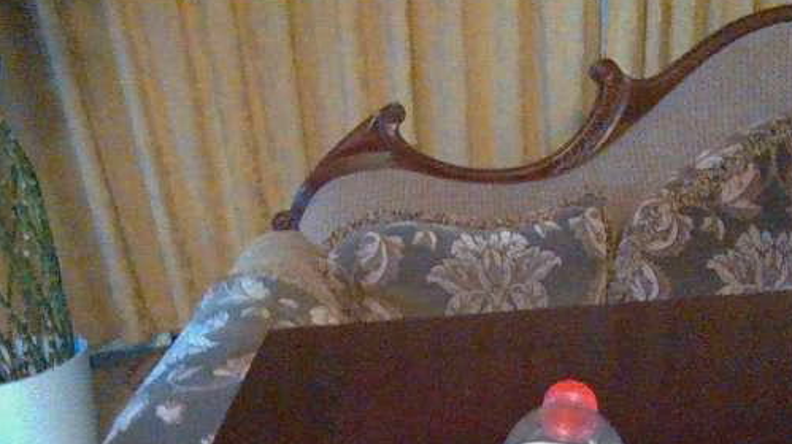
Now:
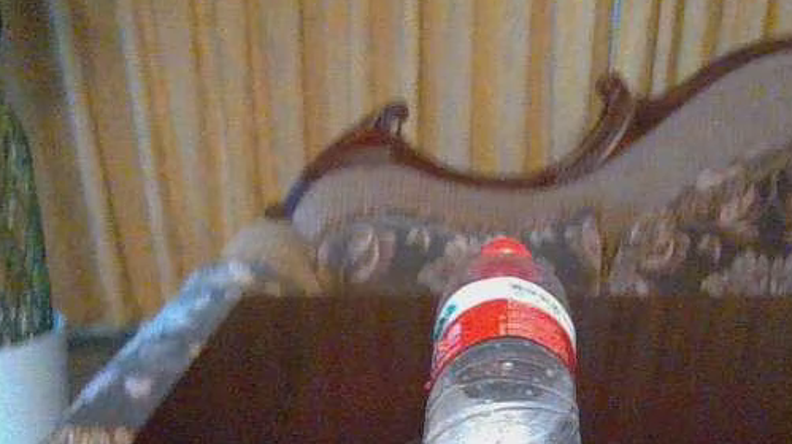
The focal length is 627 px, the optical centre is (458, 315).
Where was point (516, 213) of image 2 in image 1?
[519, 206]
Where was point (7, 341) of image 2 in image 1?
[32, 369]
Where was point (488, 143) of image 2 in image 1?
[485, 136]
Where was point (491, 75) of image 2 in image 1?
[483, 67]
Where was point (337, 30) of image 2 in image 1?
[327, 35]
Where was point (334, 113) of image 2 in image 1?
[331, 117]
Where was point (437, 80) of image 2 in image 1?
[430, 76]
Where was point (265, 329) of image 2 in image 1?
[294, 361]
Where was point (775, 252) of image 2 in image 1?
[778, 227]
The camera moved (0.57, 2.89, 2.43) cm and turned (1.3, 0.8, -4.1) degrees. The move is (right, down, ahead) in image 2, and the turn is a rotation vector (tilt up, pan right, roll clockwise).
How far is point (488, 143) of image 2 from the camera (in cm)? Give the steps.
In image 1: (485, 136)
Lens distortion: small
With the camera's turn undone = (485, 136) rotated by (-1.3, -0.8, 4.1) degrees = (488, 153)
Disparity in y = 153 - 143 = 10 px
Pixels from centre = 153 - 315 = -162 px
Depth = (focal length * move down - pixels from centre * move ahead) / disparity = (627 * 2.89 - (-162) * 2.43) / 10 = (1812.03 - (-393.66)) / 10 = 2205.69 / 10 = 220.6 cm
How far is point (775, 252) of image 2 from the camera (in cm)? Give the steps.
In image 1: (778, 227)
Lens distortion: small
With the camera's turn undone = (778, 227) rotated by (-1.3, -0.8, 4.1) degrees = (771, 265)
Disparity in y = 265 - 252 = 13 px
Pixels from centre = 265 - 315 = -50 px
Depth = (focal length * move down - pixels from centre * move ahead) / disparity = (627 * 2.89 - (-50) * 2.43) / 13 = (1812.03 - (-121.5)) / 13 = 1933.53 / 13 = 148.7 cm
